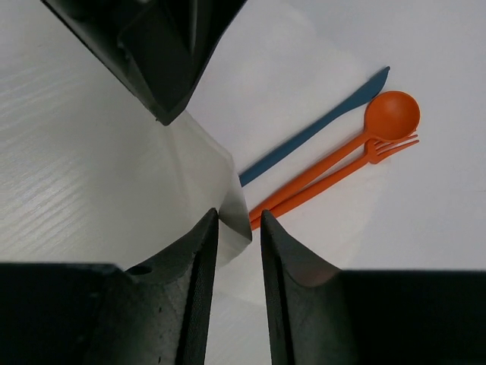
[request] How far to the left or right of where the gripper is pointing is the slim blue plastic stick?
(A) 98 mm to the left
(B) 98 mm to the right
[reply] B
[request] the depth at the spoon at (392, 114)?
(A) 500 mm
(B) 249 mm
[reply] B
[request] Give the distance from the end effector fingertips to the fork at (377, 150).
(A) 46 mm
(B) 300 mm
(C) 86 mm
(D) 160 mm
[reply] D
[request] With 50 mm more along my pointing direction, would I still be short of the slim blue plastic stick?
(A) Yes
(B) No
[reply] A
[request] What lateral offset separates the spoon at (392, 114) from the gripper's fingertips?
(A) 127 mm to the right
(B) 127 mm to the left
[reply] A
